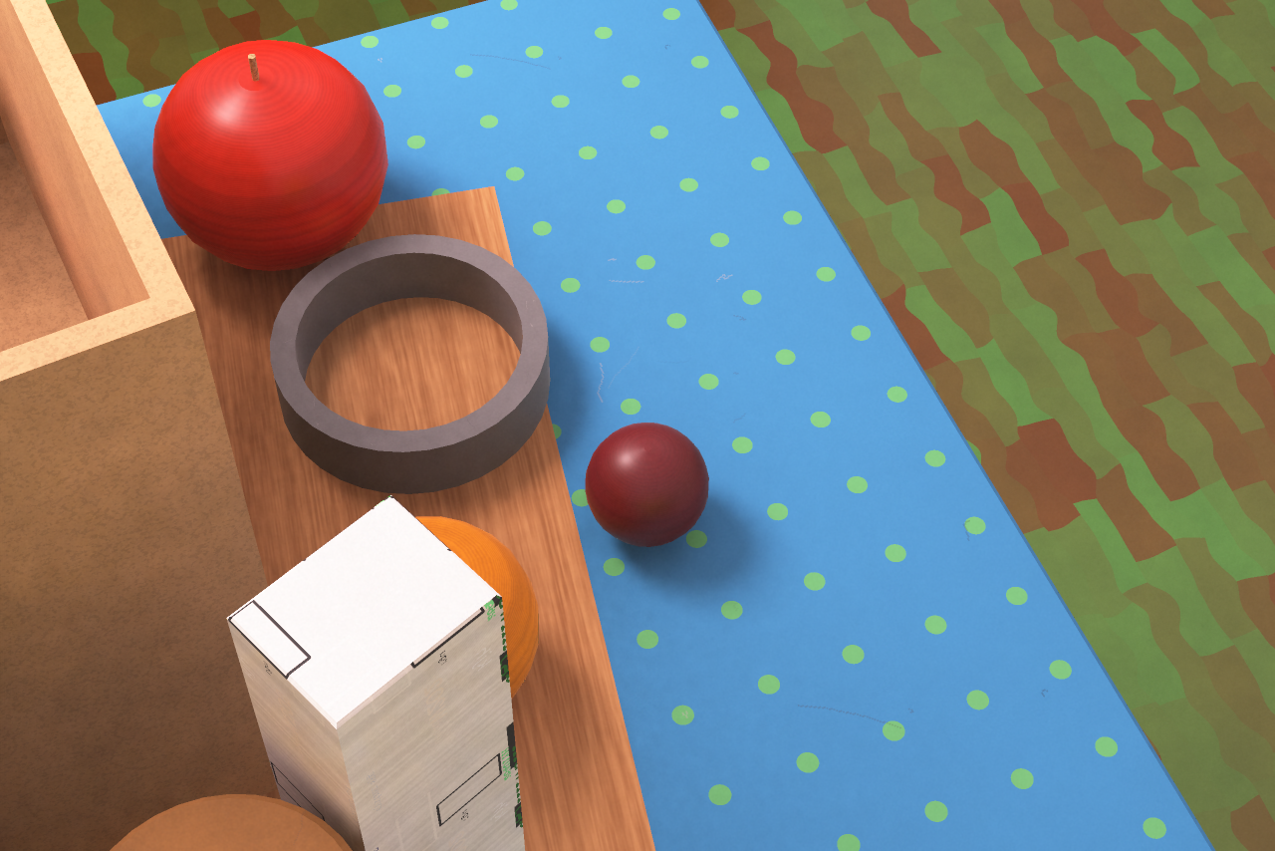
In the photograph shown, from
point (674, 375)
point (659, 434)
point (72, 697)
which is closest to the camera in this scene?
point (72, 697)

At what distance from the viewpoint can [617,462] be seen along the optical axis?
0.653 metres

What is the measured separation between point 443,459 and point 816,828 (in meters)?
0.169

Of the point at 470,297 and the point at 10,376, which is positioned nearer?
the point at 10,376

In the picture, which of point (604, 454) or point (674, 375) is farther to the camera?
point (674, 375)

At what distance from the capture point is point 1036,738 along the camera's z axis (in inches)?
25.13

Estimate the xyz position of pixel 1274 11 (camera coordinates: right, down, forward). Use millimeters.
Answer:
(544, -353, 1781)

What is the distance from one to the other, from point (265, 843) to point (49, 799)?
14.6cm

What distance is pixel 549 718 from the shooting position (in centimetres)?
64.1

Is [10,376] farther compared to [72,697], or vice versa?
[72,697]

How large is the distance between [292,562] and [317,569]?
0.239 metres

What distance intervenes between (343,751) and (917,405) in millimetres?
335

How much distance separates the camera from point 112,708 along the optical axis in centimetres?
55.3

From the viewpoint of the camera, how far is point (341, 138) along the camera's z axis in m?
0.701

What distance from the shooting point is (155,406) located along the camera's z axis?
0.470m

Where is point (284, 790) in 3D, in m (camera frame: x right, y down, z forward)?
(-0.083, 0.086, 0.493)

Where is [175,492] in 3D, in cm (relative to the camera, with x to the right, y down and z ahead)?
(-11.0, 1.6, 49.7)

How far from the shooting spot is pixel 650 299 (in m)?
0.740

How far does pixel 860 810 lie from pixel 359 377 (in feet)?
0.753

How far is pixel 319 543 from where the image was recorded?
67.9 cm

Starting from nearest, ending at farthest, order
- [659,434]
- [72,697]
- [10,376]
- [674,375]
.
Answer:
[10,376] → [72,697] → [659,434] → [674,375]

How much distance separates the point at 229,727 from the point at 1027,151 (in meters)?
1.215

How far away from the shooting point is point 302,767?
0.463 metres
